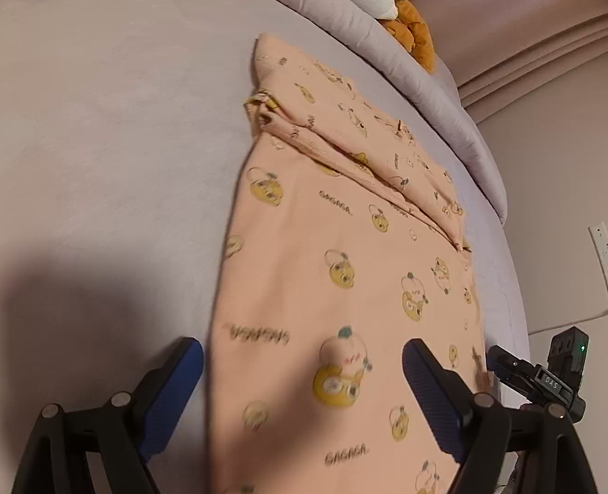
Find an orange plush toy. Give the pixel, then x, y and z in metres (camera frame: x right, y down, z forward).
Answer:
(416, 35), at (0.314, -0.608, 0.584)

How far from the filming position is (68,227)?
9.0 centimetres

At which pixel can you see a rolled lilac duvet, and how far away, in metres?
(398,58), 0.473 metres

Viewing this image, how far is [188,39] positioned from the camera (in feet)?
0.59

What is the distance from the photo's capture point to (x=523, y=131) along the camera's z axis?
1132mm

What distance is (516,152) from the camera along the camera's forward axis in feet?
3.81

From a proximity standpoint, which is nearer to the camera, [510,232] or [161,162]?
[161,162]

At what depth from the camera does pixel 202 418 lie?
0.316 ft

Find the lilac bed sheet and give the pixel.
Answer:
(99, 150)

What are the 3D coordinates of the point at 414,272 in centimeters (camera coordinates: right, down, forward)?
(10.4, 2.4, 25.2)

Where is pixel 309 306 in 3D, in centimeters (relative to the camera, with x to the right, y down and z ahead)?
(0.3, 3.3, 15.4)

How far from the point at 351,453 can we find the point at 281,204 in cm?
15.5

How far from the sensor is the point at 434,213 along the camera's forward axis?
318 mm

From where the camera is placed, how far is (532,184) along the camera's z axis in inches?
41.95

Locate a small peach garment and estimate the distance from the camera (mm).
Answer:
(343,288), 177 mm

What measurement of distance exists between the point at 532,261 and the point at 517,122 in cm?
82.7

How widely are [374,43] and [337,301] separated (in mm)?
536

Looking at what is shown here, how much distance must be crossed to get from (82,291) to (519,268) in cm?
147.1

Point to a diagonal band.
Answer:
(352, 136)

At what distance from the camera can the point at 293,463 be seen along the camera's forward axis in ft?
0.35

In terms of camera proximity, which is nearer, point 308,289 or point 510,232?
point 308,289

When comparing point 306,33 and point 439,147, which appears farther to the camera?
point 439,147
